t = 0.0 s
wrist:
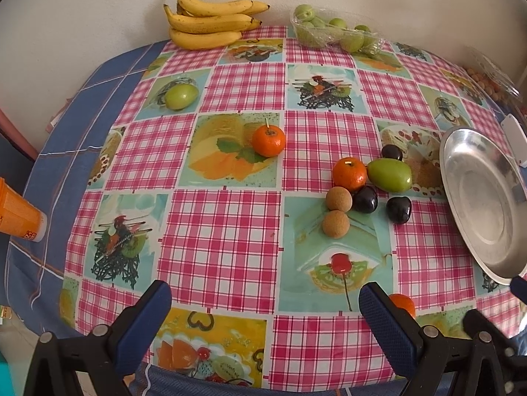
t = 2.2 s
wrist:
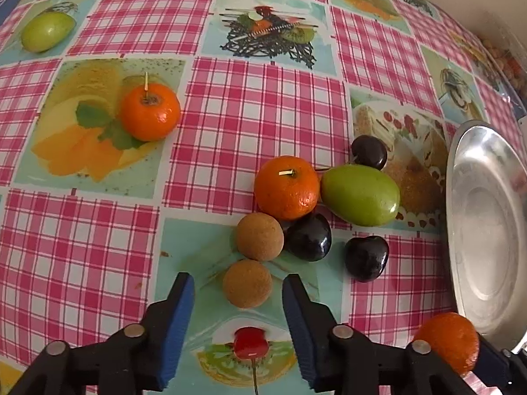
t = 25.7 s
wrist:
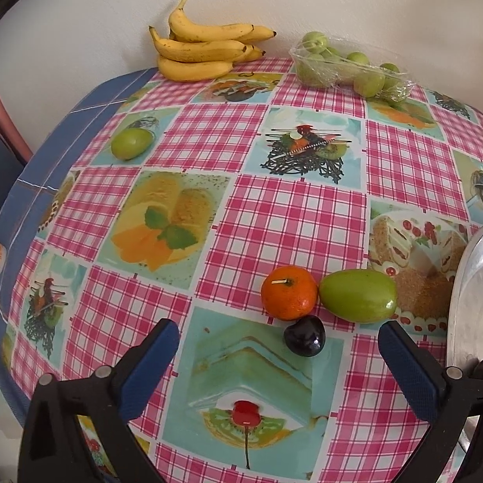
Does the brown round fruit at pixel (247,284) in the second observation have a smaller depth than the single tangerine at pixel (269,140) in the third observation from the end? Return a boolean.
True
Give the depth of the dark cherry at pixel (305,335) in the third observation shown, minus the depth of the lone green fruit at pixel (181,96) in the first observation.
-13.0 cm.
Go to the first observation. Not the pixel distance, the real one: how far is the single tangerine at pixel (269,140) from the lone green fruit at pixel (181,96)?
About 15.8 cm.
